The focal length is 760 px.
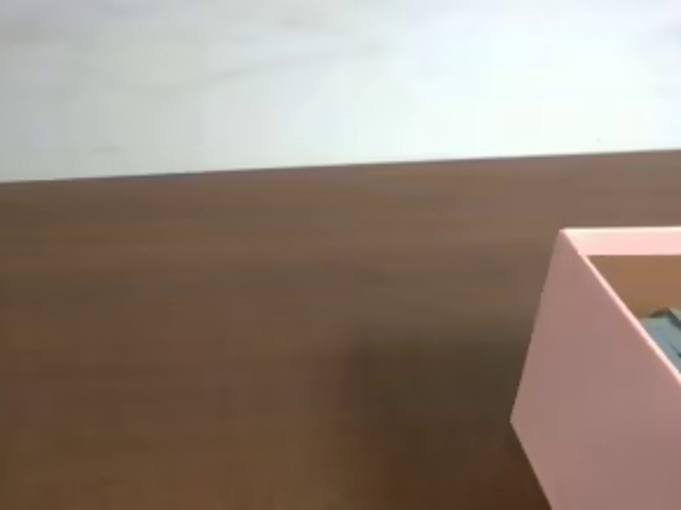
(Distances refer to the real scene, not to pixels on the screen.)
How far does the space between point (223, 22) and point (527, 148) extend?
27.3 cm

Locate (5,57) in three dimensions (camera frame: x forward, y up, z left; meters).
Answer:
(0.544, 0.149, 0.250)

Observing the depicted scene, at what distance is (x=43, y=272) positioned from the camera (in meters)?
0.470

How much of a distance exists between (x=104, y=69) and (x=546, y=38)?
1.119ft

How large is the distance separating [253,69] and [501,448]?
35.5 centimetres

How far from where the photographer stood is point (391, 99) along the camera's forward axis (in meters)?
0.627

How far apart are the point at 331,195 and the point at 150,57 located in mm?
172

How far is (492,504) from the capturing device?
1.089 ft

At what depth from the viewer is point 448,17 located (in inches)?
23.91

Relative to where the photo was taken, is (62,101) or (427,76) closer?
(62,101)

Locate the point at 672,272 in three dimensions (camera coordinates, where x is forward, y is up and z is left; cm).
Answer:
(34.1, -0.8, -13.5)

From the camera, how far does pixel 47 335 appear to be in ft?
1.352

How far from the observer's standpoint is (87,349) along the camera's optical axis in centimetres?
40.4

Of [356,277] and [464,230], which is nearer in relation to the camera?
[356,277]

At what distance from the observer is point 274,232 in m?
0.535

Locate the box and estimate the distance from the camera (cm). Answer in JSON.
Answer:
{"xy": [626, 419], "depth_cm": 27.5}

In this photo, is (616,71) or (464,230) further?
(616,71)

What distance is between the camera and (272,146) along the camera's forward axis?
2.045 ft
